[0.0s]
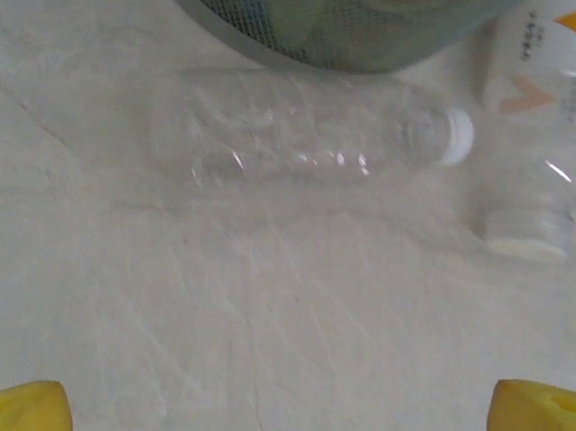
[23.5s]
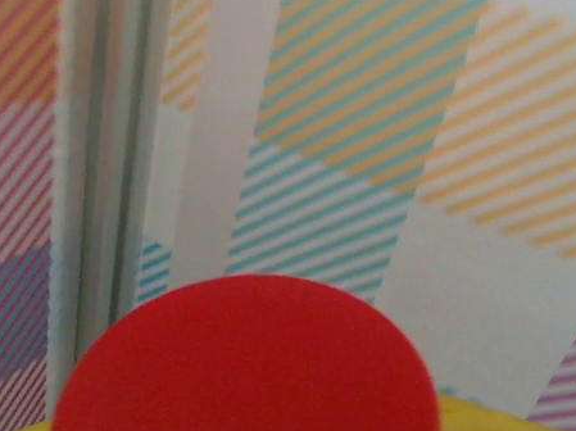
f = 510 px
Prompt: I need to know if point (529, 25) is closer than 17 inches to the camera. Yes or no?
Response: Yes.

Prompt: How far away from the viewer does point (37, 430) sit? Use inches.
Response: Point (37, 430) lies at roughly 3 inches from the camera.

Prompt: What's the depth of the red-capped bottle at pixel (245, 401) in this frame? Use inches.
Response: From the lens, the red-capped bottle at pixel (245, 401) is about 2 inches away.

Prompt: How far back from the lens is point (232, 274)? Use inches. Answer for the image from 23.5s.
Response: The range from the camera to point (232, 274) is 12 inches.

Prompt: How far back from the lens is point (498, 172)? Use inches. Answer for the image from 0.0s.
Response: The range from the camera to point (498, 172) is 11 inches.

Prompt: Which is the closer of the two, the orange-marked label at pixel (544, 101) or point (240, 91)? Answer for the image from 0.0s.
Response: Out of the orange-marked label at pixel (544, 101) and point (240, 91), closest to the camera is point (240, 91).

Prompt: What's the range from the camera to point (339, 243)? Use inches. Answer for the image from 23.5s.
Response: The camera depth at point (339, 243) is 10 inches.

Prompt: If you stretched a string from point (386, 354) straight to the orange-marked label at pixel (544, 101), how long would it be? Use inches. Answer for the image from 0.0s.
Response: The actual distance between point (386, 354) and the orange-marked label at pixel (544, 101) is close to 6 inches.

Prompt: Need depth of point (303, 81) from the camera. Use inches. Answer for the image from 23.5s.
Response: Point (303, 81) lies at roughly 9 inches from the camera.

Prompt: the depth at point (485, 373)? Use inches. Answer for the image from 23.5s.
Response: Measured from the camera, point (485, 373) is 10 inches away.

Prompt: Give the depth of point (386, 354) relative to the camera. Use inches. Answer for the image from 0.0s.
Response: The depth of point (386, 354) is 10 inches.

